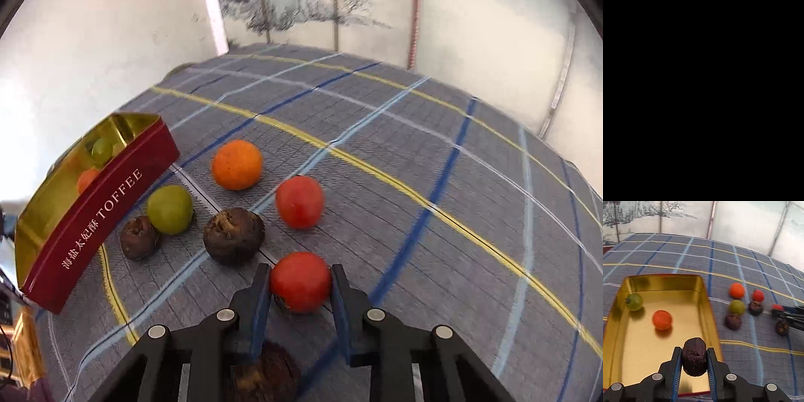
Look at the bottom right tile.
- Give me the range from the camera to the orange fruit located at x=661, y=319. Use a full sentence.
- The camera is separated from the orange fruit located at x=661, y=319 by 23.0 cm.
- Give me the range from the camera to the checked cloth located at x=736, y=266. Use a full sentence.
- The camera is separated from the checked cloth located at x=736, y=266 by 44.3 cm.
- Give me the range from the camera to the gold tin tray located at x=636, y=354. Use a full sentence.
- The camera is separated from the gold tin tray located at x=636, y=354 by 21.2 cm.
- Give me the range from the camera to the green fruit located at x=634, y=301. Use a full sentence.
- The camera is separated from the green fruit located at x=634, y=301 by 24.9 cm.
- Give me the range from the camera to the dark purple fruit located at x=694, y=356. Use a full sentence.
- The camera is separated from the dark purple fruit located at x=694, y=356 by 10.1 cm.
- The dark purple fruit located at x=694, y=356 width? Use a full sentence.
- The width of the dark purple fruit located at x=694, y=356 is 1.9 cm.
